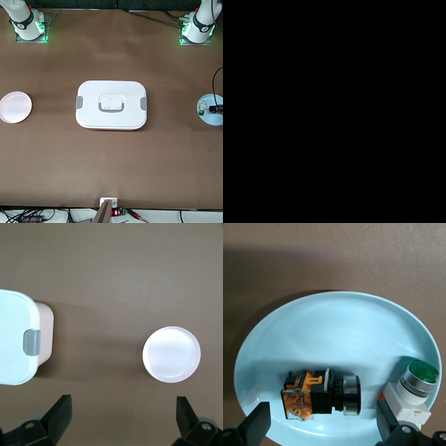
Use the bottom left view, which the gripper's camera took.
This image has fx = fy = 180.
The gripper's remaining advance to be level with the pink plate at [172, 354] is 16.8 in.
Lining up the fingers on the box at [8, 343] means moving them 12.2 in to the left and 0.3 in up.
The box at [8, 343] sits 17.6 in from the camera.
